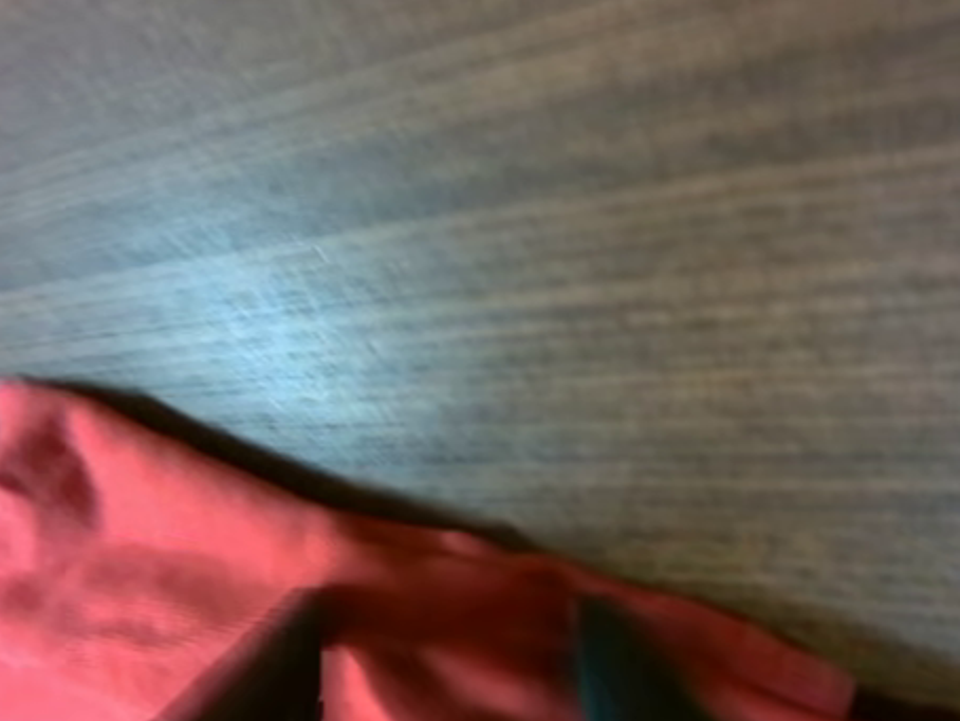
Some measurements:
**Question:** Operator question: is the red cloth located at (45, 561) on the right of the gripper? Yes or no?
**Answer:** No.

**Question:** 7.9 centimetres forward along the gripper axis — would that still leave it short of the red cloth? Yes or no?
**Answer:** No.

